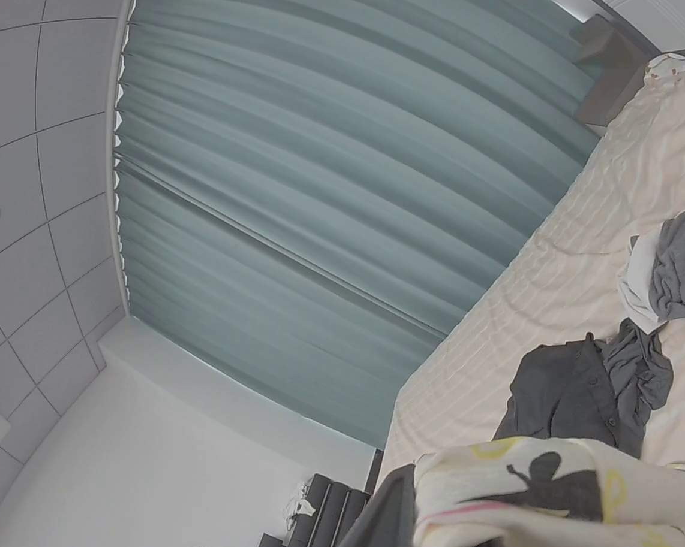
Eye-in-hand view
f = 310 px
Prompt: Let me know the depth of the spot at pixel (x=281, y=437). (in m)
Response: From where the picture was taken, the spot at pixel (x=281, y=437) is about 2.6 m away.

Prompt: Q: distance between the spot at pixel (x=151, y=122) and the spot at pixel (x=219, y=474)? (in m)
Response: The spot at pixel (x=151, y=122) and the spot at pixel (x=219, y=474) sit about 2.7 m from each other.

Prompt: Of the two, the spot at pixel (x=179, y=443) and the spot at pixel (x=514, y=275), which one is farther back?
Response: Between the spot at pixel (x=179, y=443) and the spot at pixel (x=514, y=275), the object deeper in the scene is the spot at pixel (x=179, y=443).

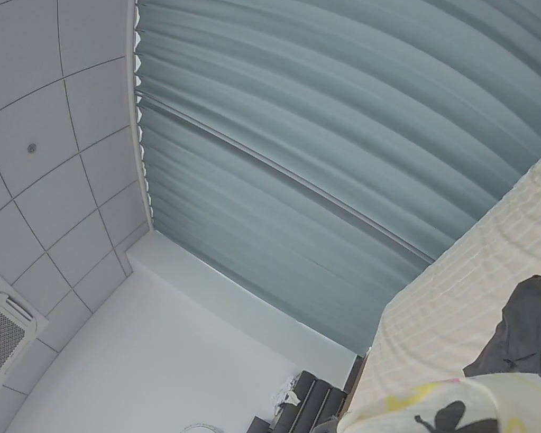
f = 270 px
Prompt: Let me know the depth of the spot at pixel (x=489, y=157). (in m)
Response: From where the picture was taken, the spot at pixel (x=489, y=157) is about 1.1 m away.

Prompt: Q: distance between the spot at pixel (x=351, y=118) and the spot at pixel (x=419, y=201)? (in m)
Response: The spot at pixel (x=351, y=118) and the spot at pixel (x=419, y=201) sit about 0.6 m from each other.

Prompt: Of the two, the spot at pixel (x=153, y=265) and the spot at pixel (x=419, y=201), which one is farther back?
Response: Between the spot at pixel (x=153, y=265) and the spot at pixel (x=419, y=201), the object deeper in the scene is the spot at pixel (x=153, y=265).

